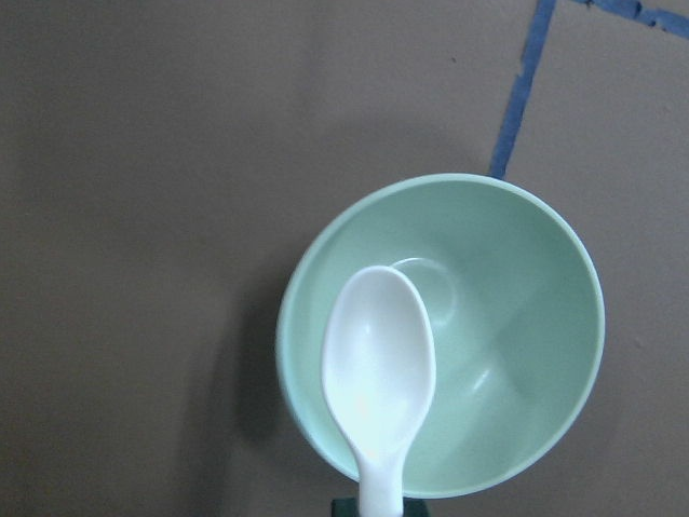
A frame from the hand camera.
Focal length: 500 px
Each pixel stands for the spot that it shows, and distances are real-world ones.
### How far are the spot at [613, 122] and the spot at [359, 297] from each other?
17.8 cm

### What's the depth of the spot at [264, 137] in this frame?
23.9 cm

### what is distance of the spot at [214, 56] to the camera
23.2 cm

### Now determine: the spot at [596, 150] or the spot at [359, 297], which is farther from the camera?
the spot at [596, 150]

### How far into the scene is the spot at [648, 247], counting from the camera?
26.7 cm

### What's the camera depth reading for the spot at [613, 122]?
25.7 cm

